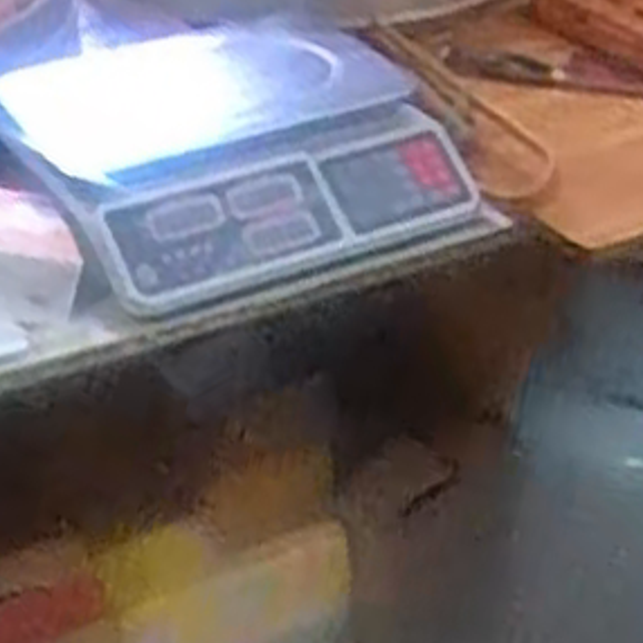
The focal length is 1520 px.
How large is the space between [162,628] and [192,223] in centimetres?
60.6

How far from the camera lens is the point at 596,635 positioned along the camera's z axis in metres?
1.771

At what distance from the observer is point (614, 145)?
4.742 ft

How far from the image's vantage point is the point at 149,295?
1225 millimetres

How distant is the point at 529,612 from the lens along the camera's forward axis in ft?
5.905

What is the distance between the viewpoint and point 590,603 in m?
1.766

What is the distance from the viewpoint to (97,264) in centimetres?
124.1

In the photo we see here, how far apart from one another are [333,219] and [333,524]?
639mm

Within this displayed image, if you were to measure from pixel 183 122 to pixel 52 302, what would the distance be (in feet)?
1.621

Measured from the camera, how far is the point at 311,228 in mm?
1297

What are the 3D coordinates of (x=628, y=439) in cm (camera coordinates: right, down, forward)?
(33.0, 12.7, 162.0)

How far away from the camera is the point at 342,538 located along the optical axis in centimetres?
185.4

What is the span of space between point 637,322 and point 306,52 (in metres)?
0.434

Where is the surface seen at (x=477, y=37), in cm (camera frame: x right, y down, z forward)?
(17.3, -31.3, 170.5)

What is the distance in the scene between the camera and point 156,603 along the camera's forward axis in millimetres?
1696

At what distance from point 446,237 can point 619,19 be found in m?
0.416

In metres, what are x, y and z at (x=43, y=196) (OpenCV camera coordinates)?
(-0.232, -0.103, 1.287)
